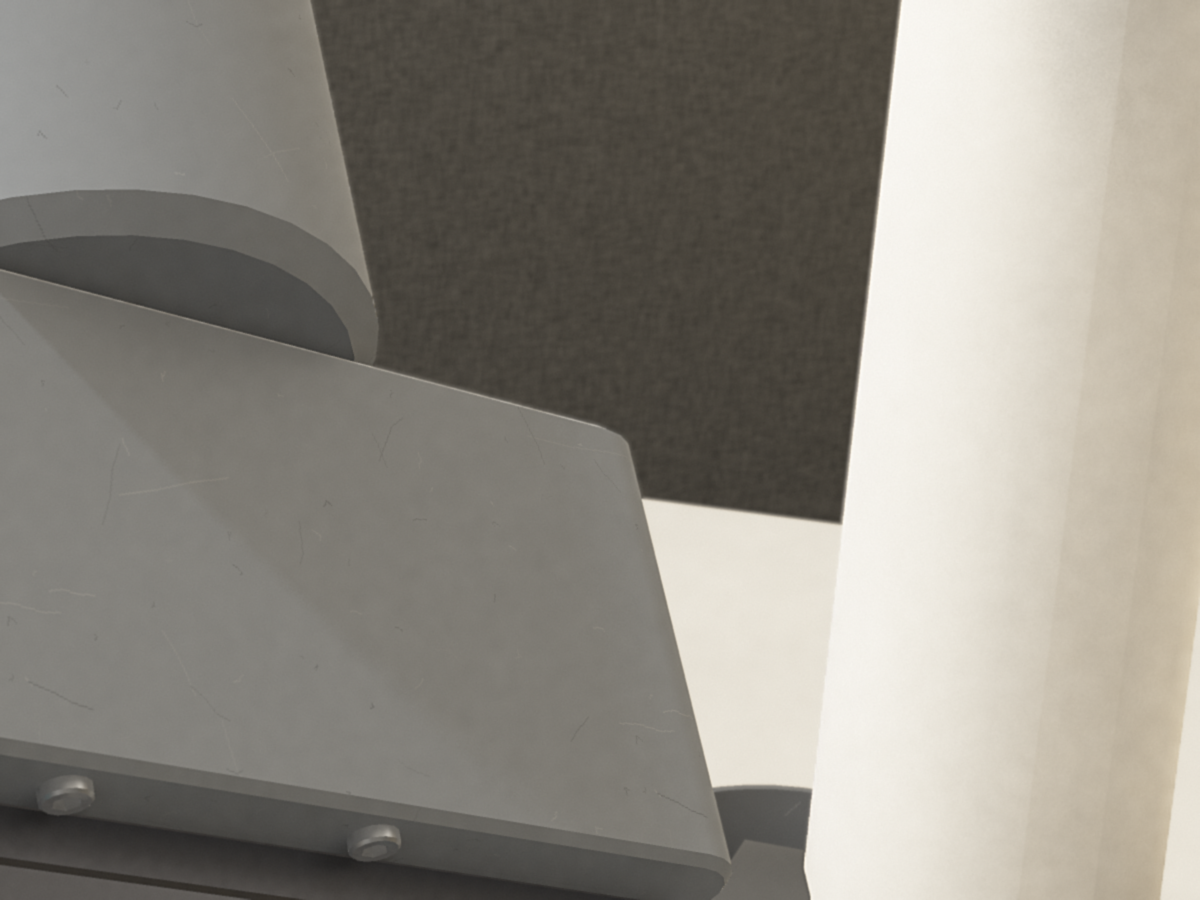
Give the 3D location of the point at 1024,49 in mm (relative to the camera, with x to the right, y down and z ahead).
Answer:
(72, -68, 629)

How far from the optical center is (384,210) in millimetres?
3577

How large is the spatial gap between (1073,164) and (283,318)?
29.7 cm

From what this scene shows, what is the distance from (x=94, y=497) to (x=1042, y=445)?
330 mm

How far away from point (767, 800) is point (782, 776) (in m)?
0.255

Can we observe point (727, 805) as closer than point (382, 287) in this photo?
Yes

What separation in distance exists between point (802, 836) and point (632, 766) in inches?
27.58

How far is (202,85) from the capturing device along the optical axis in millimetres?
350

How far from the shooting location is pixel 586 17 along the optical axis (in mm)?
3613

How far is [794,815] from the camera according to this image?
3.463 ft

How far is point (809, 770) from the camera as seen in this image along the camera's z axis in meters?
1.315

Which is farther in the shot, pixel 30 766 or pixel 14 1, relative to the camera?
pixel 14 1

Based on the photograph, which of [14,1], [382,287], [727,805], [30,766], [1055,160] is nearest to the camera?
[30,766]

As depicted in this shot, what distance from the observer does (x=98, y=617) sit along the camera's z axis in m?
0.325

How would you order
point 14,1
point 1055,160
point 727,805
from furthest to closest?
point 727,805, point 1055,160, point 14,1

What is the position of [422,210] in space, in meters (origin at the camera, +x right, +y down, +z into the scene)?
(-0.172, -0.232, 3.596)

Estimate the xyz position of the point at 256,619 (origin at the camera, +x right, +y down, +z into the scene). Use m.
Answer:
(-0.031, 0.015, 0.338)

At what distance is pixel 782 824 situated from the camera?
1056 mm

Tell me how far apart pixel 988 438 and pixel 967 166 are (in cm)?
4.7

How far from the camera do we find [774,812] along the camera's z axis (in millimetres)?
1056

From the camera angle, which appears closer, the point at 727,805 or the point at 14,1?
the point at 14,1

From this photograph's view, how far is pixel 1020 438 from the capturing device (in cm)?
63.9
